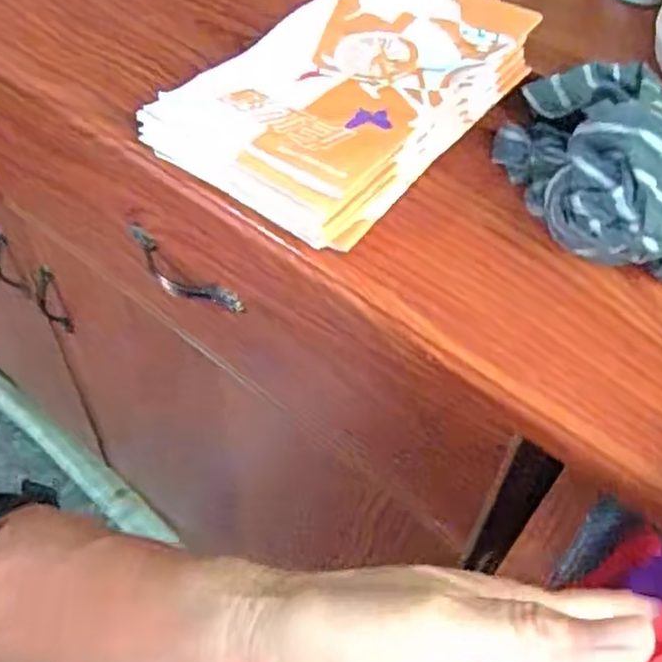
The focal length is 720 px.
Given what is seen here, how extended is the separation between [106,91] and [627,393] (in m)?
0.34

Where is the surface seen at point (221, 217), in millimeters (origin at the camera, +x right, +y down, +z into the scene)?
(-60, -65, 395)

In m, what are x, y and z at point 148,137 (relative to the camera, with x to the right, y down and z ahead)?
(-0.099, -0.108, 0.390)

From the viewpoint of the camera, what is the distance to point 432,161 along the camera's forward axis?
1.293 feet

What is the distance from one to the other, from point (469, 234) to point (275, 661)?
0.22 m

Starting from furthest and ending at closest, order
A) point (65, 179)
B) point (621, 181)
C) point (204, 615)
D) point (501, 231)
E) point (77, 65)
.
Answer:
point (65, 179) > point (77, 65) > point (501, 231) > point (621, 181) > point (204, 615)

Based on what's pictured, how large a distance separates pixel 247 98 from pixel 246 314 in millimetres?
149

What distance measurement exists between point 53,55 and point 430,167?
26.1cm

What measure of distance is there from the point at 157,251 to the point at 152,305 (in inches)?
2.97

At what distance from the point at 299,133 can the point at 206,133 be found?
0.05m

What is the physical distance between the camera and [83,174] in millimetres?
514

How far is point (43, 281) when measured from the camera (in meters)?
0.71

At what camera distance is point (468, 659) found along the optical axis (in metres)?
0.21

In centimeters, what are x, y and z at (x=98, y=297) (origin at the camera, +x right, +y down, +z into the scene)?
(-20.5, -3.5, 65.2)

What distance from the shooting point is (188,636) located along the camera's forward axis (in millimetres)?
258

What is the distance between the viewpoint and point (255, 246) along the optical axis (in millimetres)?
393

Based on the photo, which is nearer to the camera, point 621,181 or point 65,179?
point 621,181

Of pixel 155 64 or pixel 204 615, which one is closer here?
pixel 204 615

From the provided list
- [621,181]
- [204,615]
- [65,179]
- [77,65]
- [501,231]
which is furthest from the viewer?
[65,179]

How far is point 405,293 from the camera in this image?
1.141ft

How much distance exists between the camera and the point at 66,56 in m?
0.46

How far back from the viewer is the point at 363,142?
35.3 centimetres
